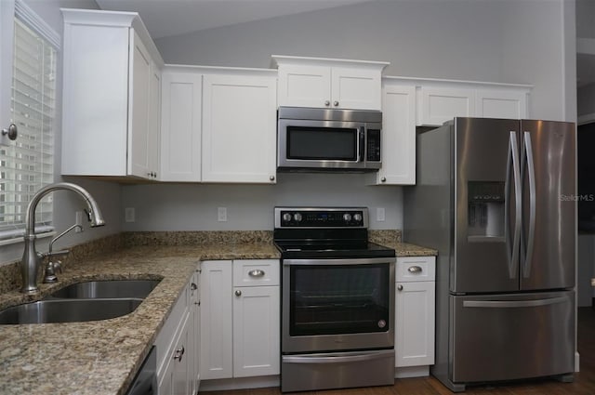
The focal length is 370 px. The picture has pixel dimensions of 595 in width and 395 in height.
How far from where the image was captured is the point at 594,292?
4.09 m

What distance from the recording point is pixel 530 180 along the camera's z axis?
7.48 feet

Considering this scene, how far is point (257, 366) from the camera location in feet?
7.57

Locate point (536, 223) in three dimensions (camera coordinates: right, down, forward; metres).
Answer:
(1.49, 0.16, 2.29)

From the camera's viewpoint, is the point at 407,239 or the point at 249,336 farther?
the point at 407,239

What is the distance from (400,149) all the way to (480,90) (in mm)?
782

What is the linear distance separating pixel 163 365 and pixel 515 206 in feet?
6.94

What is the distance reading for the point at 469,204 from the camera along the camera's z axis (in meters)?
2.25

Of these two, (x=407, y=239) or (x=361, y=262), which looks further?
(x=407, y=239)

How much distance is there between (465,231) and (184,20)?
2364 mm

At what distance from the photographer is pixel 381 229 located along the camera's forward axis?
9.80 feet

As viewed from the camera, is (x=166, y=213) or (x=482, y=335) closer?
(x=482, y=335)

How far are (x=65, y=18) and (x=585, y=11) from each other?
3.74 meters

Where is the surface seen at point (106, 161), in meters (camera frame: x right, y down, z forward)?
(-0.96, -0.18, 1.85)

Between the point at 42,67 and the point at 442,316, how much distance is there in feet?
8.54

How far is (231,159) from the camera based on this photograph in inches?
98.4

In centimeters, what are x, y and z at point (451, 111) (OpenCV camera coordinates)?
(114, -64, 273)

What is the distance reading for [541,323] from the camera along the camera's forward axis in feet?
7.66

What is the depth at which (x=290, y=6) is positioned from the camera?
9.09ft

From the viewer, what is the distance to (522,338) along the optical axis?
91.2 inches

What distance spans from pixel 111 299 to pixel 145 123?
1.10 metres
